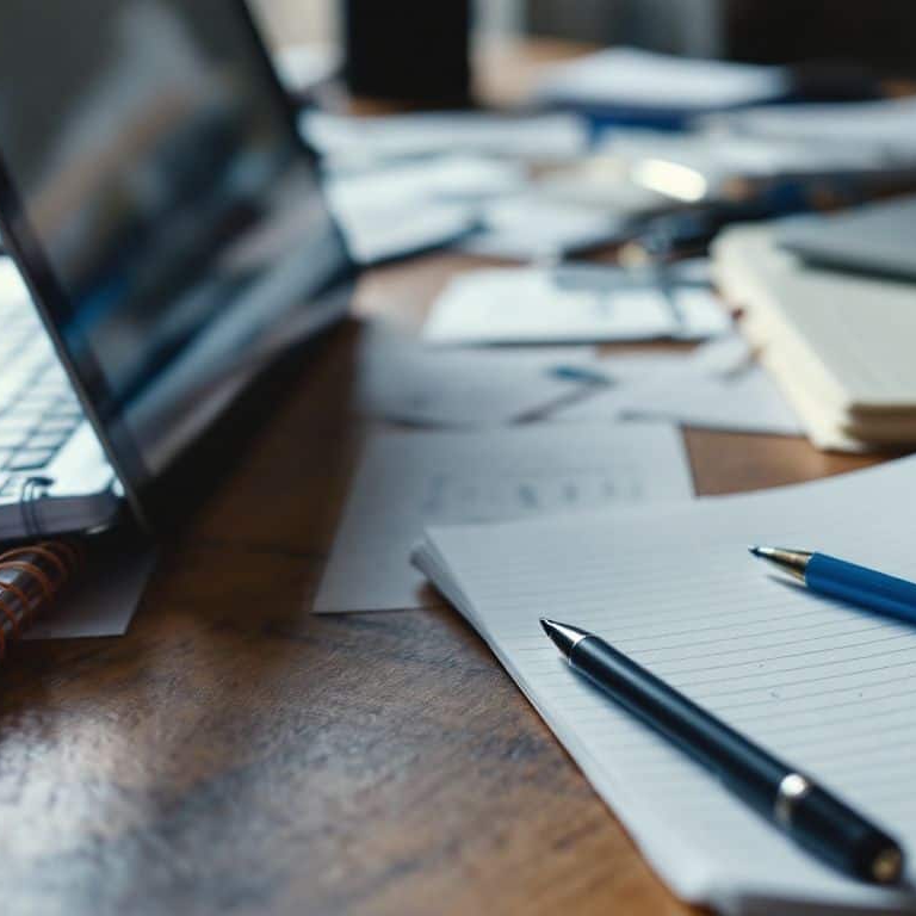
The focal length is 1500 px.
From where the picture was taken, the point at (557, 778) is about 15.8 inches away.
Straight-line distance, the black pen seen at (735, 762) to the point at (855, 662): 2.6 inches.
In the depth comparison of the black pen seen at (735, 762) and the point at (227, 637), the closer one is the black pen seen at (735, 762).
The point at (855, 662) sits 16.8 inches from the camera.
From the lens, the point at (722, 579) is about 18.6 inches away.
